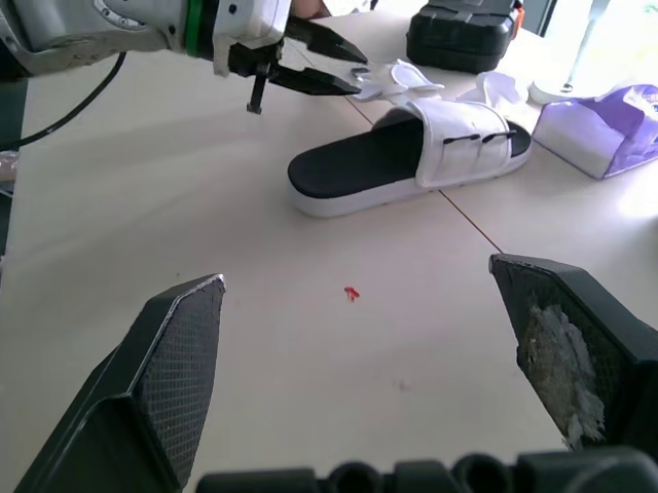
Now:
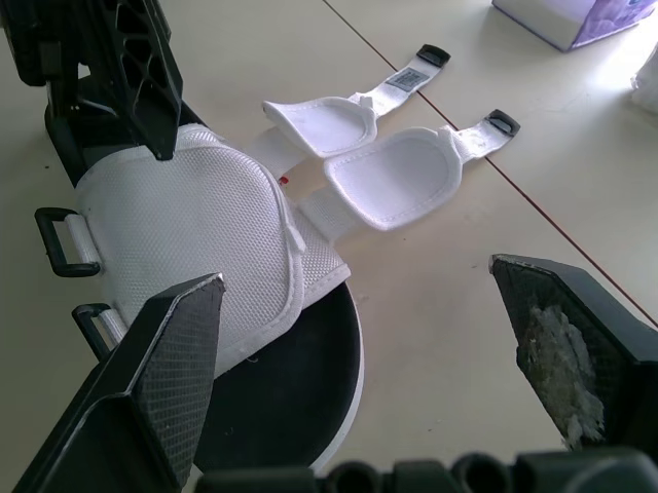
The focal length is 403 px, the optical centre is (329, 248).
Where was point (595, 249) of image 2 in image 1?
hidden
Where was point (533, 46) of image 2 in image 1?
[568, 175]
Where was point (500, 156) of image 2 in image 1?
hidden
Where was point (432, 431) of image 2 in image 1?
out of view
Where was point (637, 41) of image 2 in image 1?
out of view
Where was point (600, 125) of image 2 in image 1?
[633, 248]
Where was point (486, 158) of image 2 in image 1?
hidden
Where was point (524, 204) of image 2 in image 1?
hidden
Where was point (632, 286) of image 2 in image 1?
out of view
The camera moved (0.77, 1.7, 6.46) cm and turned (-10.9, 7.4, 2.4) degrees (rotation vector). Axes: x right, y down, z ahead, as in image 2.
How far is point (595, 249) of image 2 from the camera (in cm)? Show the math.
Same point in image 1: hidden, so can't triangulate
Depth ≈ 24.1 cm
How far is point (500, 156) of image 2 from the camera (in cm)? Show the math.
Same point in image 1: hidden, so can't triangulate
Depth ≈ 28.0 cm
